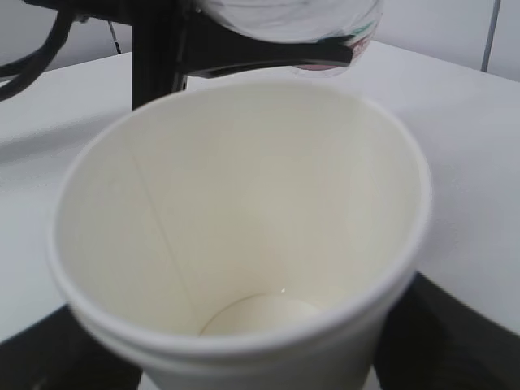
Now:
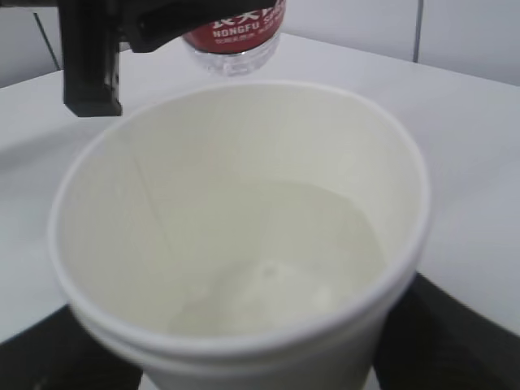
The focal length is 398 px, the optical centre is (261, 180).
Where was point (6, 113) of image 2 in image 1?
[69, 92]
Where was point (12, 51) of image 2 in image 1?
[78, 33]
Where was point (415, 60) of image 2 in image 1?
[484, 69]
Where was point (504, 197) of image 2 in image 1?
out of view
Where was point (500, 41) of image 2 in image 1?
out of view
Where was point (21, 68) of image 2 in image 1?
[85, 50]
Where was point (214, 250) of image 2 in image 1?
[285, 242]
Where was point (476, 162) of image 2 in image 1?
out of view
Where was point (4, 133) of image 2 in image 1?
[67, 111]
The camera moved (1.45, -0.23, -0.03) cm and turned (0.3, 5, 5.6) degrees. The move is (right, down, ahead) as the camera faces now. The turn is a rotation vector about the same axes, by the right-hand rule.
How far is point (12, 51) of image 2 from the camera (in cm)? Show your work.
Same point in image 1: (78, 33)
Lens distortion: small
Without the rotation = (78, 33) rotated by (-0.3, -5, -5.6) degrees = (20, 50)
Parallax in x = 20 - 12 = 8 px, too small to triangulate
Depth by eye ~ 68.4 cm
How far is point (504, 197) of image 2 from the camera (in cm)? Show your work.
Same point in image 1: out of view, so can't triangulate
Depth by eye ~ 24.0 cm
